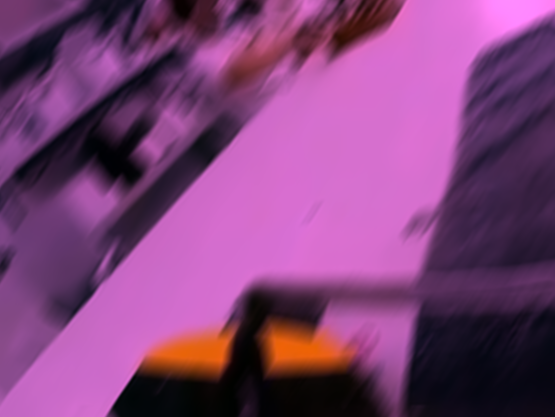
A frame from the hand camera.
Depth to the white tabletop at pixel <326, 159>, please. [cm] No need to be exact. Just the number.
62
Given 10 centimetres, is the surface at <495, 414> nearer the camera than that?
no
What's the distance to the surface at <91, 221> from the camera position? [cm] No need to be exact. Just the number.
205
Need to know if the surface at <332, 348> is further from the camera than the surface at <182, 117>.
no
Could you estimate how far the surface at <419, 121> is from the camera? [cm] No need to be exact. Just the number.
51
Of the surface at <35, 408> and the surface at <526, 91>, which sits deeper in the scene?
surface at <35, 408>
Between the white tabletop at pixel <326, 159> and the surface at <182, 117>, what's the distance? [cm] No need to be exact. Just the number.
214
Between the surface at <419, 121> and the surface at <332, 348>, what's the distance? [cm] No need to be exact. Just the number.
48
